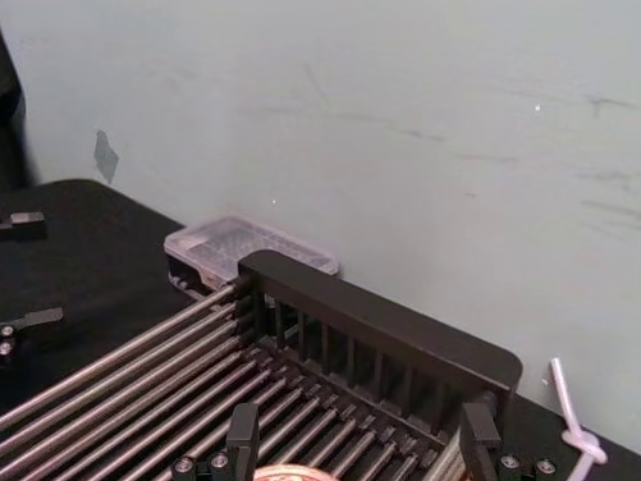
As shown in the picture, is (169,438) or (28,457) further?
(169,438)

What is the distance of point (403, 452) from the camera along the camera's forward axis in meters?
0.321

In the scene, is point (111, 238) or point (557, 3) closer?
point (557, 3)

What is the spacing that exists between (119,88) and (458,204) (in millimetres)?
480

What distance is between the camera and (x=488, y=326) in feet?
1.269

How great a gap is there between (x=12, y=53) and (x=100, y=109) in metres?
0.277

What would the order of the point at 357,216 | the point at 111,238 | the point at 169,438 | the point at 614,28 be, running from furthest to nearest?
the point at 111,238
the point at 357,216
the point at 169,438
the point at 614,28

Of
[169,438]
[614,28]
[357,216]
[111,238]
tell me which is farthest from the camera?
[111,238]

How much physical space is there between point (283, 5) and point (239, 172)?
0.574ft

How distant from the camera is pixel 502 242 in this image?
0.354m

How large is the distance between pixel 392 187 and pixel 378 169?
0.019 meters

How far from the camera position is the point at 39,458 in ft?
0.925

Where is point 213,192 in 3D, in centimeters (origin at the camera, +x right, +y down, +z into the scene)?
(-12.2, -5.4, 58.5)

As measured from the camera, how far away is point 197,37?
512 millimetres

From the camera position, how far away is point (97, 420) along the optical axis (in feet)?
1.022

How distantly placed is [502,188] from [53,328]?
0.954 ft

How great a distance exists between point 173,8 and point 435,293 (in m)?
0.383

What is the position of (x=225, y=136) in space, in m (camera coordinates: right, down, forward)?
(-0.097, -0.107, 0.532)

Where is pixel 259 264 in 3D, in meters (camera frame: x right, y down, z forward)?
(-0.046, 0.018, 0.381)

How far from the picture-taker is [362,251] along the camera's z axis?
17.81 inches

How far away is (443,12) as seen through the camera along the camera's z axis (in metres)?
0.329

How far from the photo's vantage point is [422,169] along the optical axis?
14.91 inches
